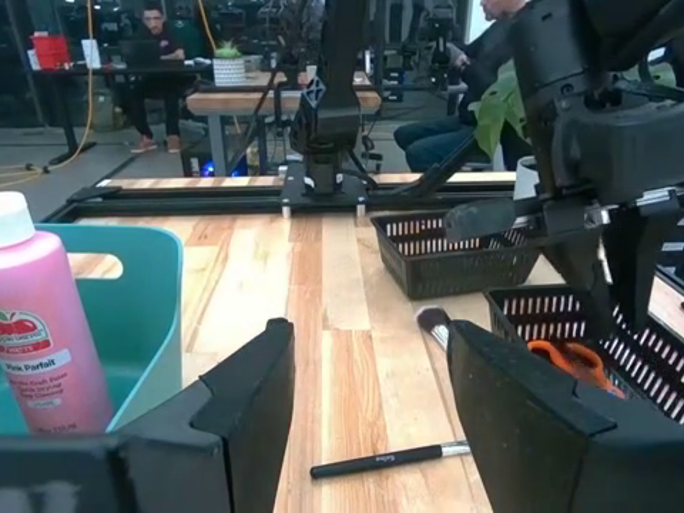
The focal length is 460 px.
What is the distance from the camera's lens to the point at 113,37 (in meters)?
3.585

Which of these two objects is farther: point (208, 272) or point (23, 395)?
point (208, 272)

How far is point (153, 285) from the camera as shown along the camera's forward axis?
33.4 cm

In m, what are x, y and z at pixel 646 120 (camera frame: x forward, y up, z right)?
(0.214, 0.063, 0.141)

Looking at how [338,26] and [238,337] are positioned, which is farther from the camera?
[338,26]

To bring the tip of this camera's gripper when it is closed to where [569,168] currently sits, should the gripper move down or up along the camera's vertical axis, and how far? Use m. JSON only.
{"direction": "up", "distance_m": 0.070}

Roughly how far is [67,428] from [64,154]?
14.307 ft

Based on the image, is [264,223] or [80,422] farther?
[264,223]

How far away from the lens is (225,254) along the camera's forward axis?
55.9 centimetres

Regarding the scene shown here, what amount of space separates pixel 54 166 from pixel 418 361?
4.110m

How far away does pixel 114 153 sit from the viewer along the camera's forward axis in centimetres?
403.7

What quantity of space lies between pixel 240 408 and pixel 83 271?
53.2 cm

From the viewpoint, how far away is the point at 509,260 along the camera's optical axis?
45.5 centimetres

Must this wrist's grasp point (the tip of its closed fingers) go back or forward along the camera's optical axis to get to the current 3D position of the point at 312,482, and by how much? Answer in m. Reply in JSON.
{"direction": "forward", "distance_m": 0.166}

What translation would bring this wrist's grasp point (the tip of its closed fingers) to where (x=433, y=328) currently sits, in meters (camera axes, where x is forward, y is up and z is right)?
(0.297, -0.043, 0.072)

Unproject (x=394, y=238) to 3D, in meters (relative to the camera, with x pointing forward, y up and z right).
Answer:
(0.526, 0.020, 0.059)

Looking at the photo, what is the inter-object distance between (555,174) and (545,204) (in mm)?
18

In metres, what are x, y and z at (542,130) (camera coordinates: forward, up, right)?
(0.278, 0.076, 0.120)

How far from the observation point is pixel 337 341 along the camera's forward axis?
402mm

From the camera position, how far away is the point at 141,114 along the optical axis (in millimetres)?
3754

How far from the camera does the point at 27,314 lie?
245 millimetres

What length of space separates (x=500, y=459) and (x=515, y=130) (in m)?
0.510

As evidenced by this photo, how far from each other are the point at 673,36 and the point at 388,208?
1.504ft

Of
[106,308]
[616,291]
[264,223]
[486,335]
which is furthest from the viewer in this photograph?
[264,223]

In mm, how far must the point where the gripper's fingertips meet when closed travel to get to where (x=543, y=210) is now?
200

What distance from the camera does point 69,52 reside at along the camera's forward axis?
353.9 centimetres

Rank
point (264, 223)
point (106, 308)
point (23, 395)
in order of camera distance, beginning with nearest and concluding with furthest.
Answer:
point (23, 395) → point (106, 308) → point (264, 223)
